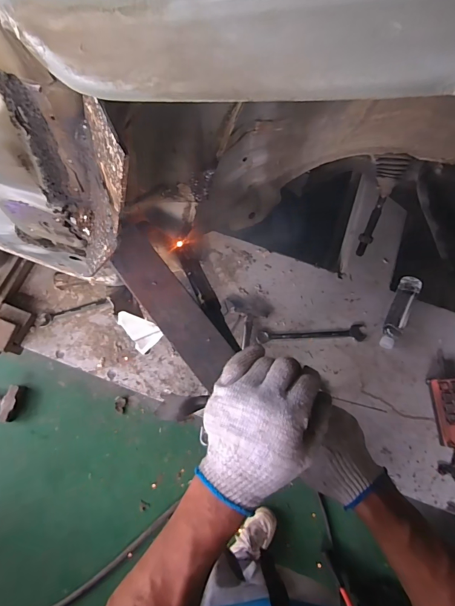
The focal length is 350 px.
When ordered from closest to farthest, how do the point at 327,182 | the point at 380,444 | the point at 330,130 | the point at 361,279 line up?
the point at 330,130, the point at 380,444, the point at 361,279, the point at 327,182

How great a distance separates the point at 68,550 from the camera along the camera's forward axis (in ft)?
4.202

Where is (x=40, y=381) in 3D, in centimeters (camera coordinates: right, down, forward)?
(-76.0, 32.1, 141.0)

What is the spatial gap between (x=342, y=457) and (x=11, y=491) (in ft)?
4.676

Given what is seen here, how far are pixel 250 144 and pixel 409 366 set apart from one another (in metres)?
0.750

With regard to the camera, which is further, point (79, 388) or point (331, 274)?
point (79, 388)

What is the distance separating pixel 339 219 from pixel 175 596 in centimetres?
150.5

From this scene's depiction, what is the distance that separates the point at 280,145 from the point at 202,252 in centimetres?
52.9

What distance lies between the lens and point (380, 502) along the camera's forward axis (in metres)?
0.360

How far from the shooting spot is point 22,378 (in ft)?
4.619

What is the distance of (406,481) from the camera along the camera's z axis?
0.847m

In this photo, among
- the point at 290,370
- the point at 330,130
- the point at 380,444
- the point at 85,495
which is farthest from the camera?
the point at 85,495

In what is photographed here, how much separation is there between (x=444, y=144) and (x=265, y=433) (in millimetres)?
459

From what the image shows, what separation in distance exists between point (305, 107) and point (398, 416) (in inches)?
30.85

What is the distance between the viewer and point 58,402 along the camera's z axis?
1.394m

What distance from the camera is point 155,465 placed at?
53.17 inches

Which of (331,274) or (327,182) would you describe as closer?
(331,274)

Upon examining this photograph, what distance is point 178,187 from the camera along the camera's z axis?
1.203ft

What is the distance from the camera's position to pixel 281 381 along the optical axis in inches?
12.67

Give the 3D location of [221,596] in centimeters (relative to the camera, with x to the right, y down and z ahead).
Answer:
(-1.1, 51.1, 60.3)

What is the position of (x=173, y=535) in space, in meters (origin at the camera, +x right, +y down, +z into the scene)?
(-0.048, 0.207, 0.308)

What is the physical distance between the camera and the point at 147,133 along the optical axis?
0.958 feet

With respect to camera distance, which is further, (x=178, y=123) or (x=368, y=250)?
(x=368, y=250)
